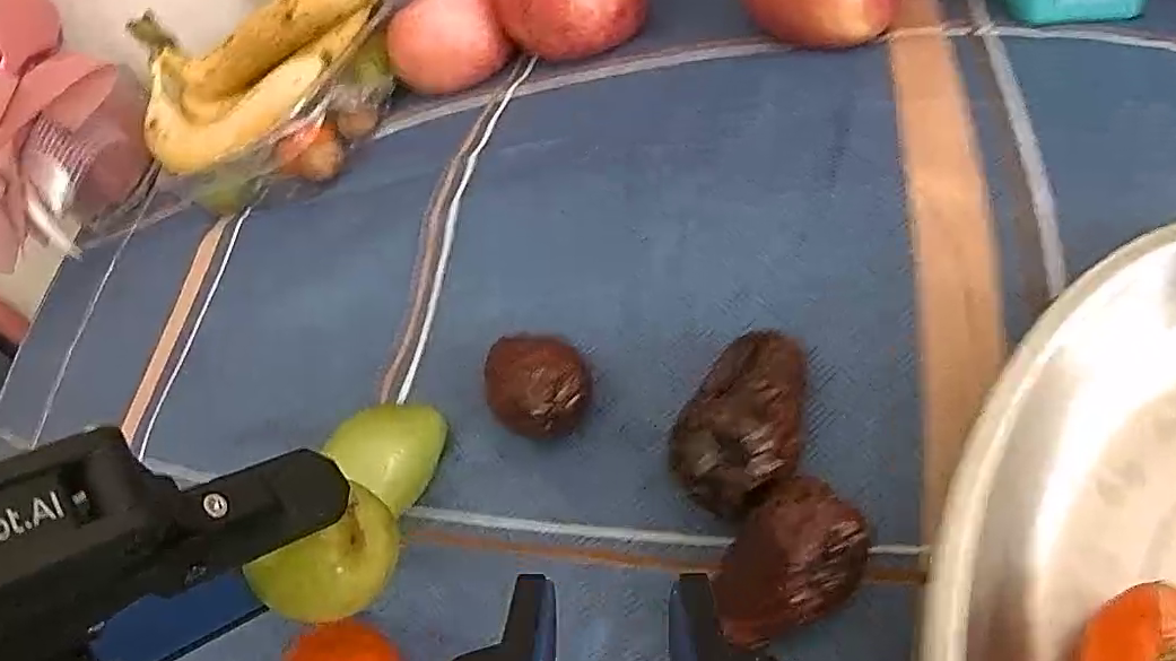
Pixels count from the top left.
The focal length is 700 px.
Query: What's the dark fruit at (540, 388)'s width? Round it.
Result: 3 cm.
